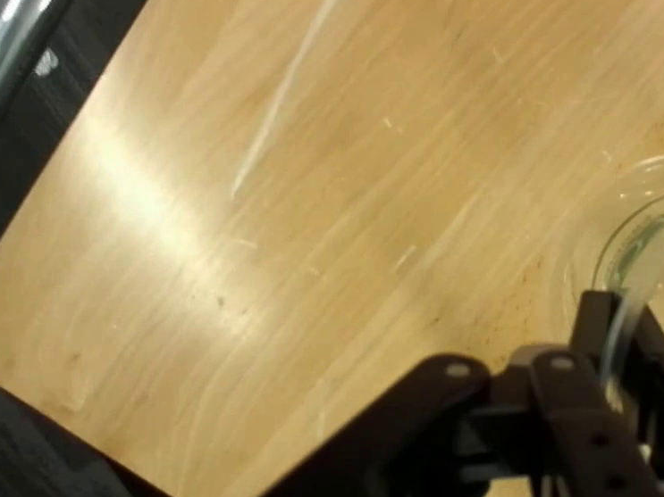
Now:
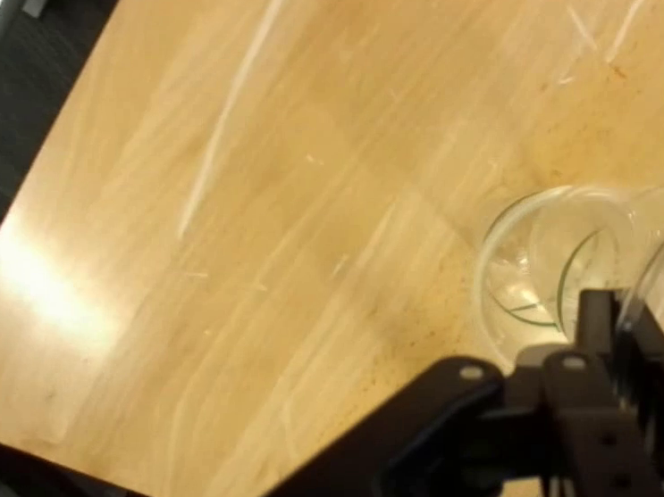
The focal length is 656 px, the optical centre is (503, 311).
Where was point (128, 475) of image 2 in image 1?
[142, 460]
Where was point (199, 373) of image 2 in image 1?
[231, 358]
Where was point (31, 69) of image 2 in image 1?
hidden
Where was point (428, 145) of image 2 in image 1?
[530, 123]
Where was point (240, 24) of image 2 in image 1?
out of view
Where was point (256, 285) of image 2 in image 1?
[306, 265]
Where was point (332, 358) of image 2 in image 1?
[381, 367]
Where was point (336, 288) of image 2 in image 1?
[396, 283]
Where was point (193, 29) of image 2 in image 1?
out of view
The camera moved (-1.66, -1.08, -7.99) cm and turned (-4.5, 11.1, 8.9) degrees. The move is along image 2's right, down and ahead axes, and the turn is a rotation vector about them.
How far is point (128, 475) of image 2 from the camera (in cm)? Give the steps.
Match in image 1: (142, 460)
Lens distortion: small
Corrected for the turn = (142, 460) rotated by (4.5, -11.1, -8.9) degrees = (-7, 494)
Shift in x = -7 - 128 = -135 px
Pixels from centre = -7 - 503 = -510 px
Depth = (focal length * move right - pixels from centre * move ahead) / shift = (656 * (-1.66) - (-510) * (-7.99)) / (-135) = (-1088.96 - 4074.9) / (-135) = -5163.86 / (-135) = 38.3 cm
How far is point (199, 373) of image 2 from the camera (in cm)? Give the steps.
Match in image 1: (231, 358)
Lens distortion: small
Corrected for the turn = (231, 358) rotated by (4.5, -11.1, -8.9) degrees = (77, 365)
Shift in x = 77 - 199 = -122 px
Pixels from centre = 77 - 503 = -426 px
Depth = (focal length * move right - pixels from centre * move ahead) / shift = (656 * (-1.66) - (-426) * (-7.99)) / (-122) = (-1088.96 - 3403.74) / (-122) = -4492.7 / (-122) = 36.8 cm
